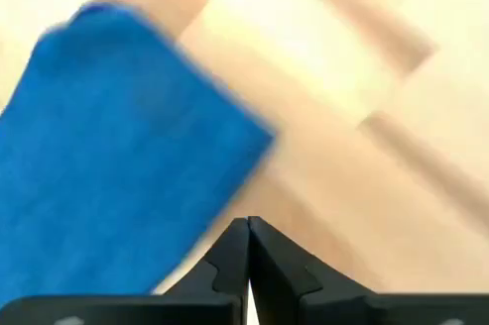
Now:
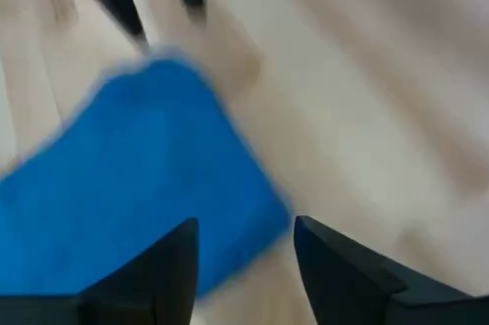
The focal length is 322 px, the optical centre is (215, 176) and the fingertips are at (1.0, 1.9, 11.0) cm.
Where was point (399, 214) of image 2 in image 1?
[356, 106]
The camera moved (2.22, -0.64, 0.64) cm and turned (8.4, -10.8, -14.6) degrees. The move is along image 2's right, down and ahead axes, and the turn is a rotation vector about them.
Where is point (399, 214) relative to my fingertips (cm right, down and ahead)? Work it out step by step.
Same point in image 1: (356, 106)
Lens distortion: small
Without the rotation = (356, 106) rotated by (-8.4, 10.8, 14.6) degrees = (442, 198)
Parallax in x = 442 − 399 = 43 px
Pixels from centre = 442 − 215 = 227 px
Depth = (focal length × move right − pixels from centre × move ahead) / parallax = (322 × 2.22 − 227 × 0.64) / 43 = (714.84 − 145.28) / 43 = 569.56 / 43 = 13.2 cm
Right of the camera = (x − centre x) × depth / focal length = (399 − 215) × 13.2 / 322 = 7.5 cm
Down from the camera = (y − centre y) × depth / focal length = (214 − 176) × 13.2 / 322 = 1.6 cm
Offset = (right, down, depth) − fingertips = (7.5, 1.6, 13.2) − (1.0, 1.9, 11.0) = (6.5, -0.3, 2.2) cm
Between the fingers? no
